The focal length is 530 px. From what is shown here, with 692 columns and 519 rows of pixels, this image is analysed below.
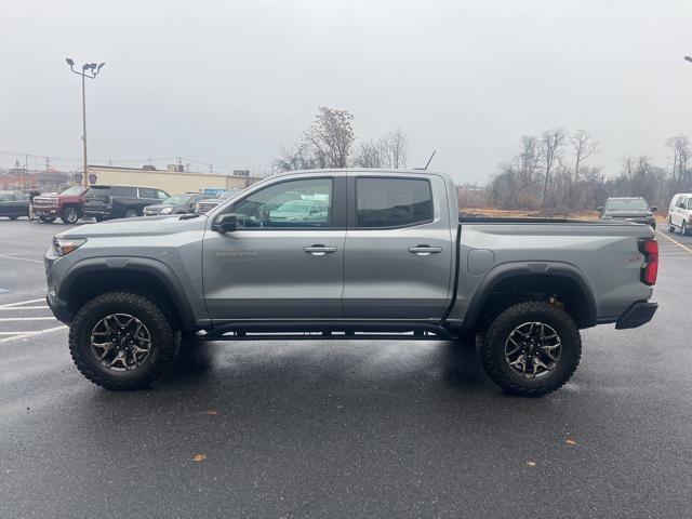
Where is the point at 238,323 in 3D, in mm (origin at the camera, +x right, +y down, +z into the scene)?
(-932, 557, 4551)

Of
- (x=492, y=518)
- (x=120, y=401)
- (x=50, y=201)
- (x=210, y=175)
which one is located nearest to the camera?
(x=492, y=518)

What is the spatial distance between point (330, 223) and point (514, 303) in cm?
178

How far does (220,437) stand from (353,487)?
1138mm

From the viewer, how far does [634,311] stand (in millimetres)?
4484

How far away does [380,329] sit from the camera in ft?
15.2

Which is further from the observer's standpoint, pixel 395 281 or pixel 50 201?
pixel 50 201

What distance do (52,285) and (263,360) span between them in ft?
6.90

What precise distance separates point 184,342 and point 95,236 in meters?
1.91

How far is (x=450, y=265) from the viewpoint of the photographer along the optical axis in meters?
4.44

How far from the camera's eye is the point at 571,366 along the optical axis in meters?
4.46

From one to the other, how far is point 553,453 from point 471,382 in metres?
1.39

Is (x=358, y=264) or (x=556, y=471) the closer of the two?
(x=556, y=471)

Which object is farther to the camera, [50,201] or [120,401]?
[50,201]

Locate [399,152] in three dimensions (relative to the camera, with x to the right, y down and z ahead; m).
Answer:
(4.42, -8.80, 43.38)

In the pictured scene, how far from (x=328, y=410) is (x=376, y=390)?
1.97 feet

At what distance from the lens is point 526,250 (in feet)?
14.6

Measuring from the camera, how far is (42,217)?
24.8 m

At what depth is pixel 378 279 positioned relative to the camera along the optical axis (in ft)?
14.7

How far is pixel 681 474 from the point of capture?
3264 mm

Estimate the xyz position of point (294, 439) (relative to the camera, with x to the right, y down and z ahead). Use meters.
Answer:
(-0.36, 1.27, 3.71)

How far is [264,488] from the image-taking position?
10.2ft

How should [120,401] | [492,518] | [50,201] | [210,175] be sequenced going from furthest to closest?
1. [210,175]
2. [50,201]
3. [120,401]
4. [492,518]
